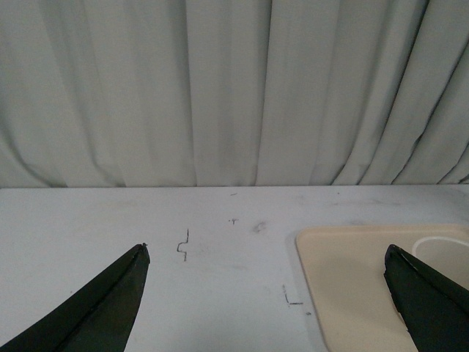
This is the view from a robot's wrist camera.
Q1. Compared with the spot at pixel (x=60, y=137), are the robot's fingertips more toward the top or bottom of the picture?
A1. The robot's fingertips are closer to the bottom edge than the spot at pixel (x=60, y=137).

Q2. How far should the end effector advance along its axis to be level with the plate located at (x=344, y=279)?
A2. 20.0 centimeters or so.

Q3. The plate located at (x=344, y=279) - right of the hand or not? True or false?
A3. true

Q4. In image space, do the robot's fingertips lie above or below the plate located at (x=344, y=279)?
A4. The robot's fingertips appear above the plate located at (x=344, y=279) in the image.

